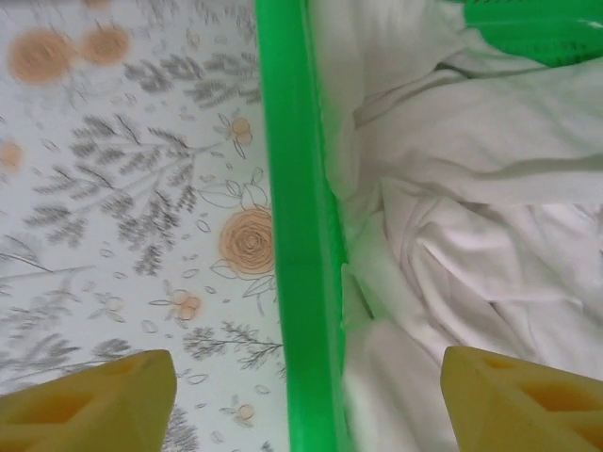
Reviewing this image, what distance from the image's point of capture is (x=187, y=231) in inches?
8.41

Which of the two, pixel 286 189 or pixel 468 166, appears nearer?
pixel 286 189

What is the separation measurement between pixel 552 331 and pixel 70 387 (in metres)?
0.196

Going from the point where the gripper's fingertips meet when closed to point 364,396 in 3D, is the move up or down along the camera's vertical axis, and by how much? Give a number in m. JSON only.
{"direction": "down", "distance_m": 0.024}

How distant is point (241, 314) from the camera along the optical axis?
207 millimetres

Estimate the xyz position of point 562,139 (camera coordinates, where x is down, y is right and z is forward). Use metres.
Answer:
(-0.047, 0.143, 0.201)

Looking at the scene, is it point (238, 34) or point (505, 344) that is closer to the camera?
point (505, 344)

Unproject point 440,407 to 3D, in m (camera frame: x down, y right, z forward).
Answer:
(0.076, 0.057, 0.152)

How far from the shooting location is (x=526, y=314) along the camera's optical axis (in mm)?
177

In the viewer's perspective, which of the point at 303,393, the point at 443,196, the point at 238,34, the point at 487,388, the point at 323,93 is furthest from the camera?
the point at 238,34

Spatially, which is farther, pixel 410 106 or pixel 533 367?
pixel 410 106

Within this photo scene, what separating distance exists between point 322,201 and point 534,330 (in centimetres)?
13.0

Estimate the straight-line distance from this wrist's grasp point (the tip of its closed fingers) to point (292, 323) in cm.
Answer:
2.3

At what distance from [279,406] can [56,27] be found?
27.1 cm

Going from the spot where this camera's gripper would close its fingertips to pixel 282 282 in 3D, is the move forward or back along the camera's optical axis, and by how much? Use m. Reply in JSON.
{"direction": "forward", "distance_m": 0.024}

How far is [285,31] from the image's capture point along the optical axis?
134mm

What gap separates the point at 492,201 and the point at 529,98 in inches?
2.65

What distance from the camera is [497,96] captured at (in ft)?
0.664

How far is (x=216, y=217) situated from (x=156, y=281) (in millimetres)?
49

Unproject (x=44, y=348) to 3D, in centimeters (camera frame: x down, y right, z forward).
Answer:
(6.8, -14.3, 20.0)

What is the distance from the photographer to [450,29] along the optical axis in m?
0.210

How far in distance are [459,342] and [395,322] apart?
0.104 ft

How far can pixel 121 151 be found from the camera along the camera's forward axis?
0.221 metres

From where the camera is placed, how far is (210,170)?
220mm

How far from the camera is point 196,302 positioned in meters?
0.207

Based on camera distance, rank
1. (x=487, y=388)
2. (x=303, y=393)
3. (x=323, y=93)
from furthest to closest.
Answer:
(x=323, y=93)
(x=303, y=393)
(x=487, y=388)

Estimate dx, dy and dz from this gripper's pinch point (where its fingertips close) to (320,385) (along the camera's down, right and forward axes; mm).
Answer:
(13, 4, 18)
